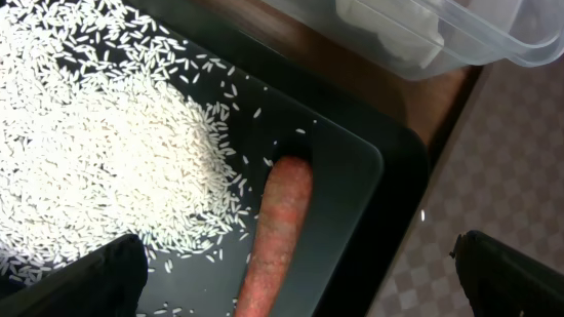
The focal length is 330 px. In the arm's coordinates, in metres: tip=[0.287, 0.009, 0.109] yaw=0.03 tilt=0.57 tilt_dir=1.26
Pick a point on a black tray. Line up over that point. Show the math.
Black tray: pixel (359, 147)
Where the gripper would land: (261, 205)
Offset right in the picture ≈ 0.067 m
Offset up in the picture ≈ 0.035 m
Picture right, in the arm's axes = (cos(yaw), sin(yaw)) = (cos(0.03), sin(0.03)) = (1.000, 0.030)
Picture up, in the arm's axes = (-sin(yaw), cos(yaw)) = (-0.030, 1.000)
Move = offset right · picture right + offset up · picture up = 0.067 · (1.000, 0.030) + 0.035 · (-0.030, 1.000) = (0.066, 0.037) m
New position = tip + move = (0.287, 0.009) + (0.066, 0.037) = (0.353, 0.046) m
Length of the move = √(0.066² + 0.037²) = 0.076 m
Lined up already (within 0.02 m)? 0.076 ≥ 0.02, so no
